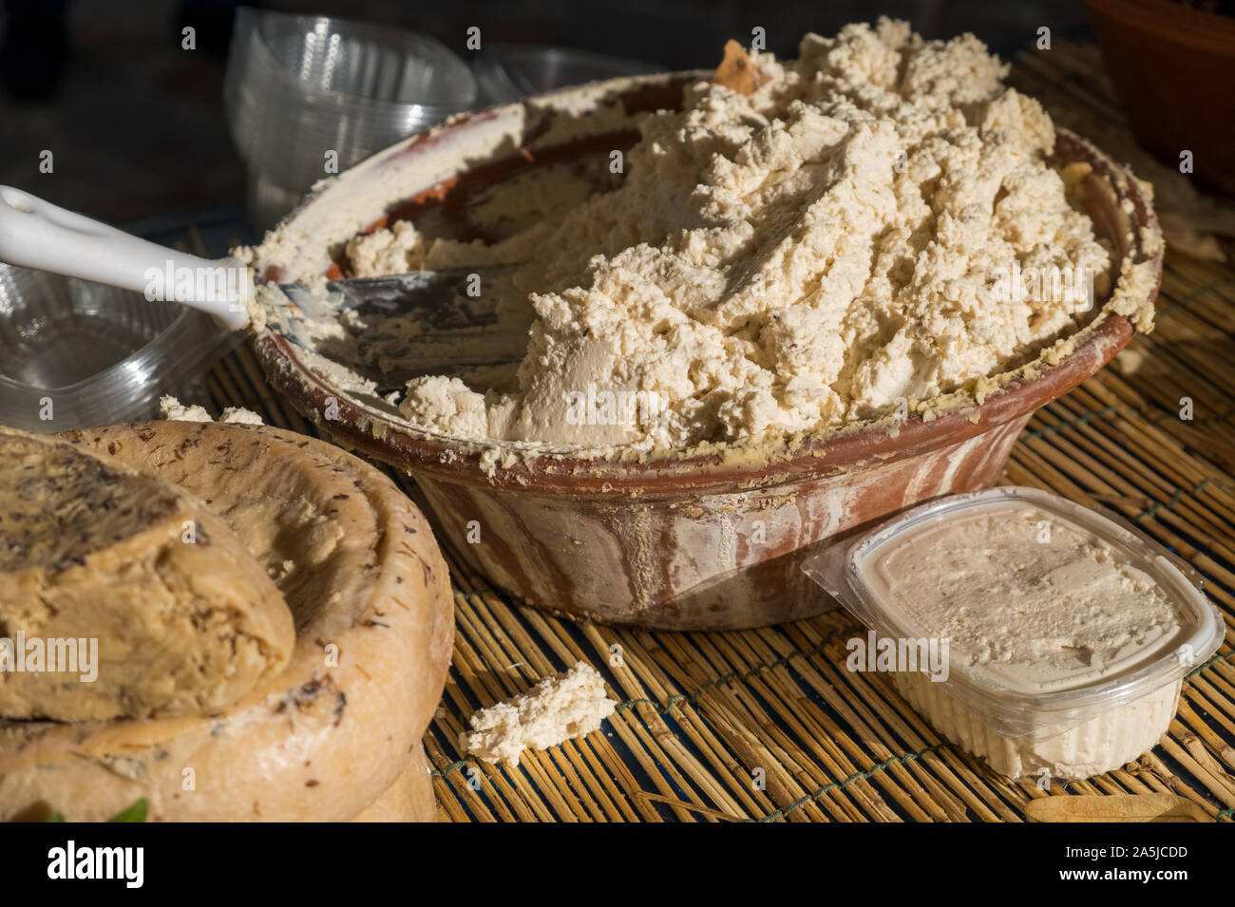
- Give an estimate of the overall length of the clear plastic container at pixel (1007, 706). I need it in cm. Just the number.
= 13
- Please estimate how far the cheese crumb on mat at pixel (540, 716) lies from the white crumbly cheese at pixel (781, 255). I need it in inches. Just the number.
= 7
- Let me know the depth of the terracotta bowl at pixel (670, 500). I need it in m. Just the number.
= 0.60
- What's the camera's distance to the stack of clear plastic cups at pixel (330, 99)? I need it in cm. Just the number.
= 85
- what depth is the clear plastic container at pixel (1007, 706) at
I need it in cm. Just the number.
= 58
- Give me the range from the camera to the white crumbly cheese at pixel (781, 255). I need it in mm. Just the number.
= 617
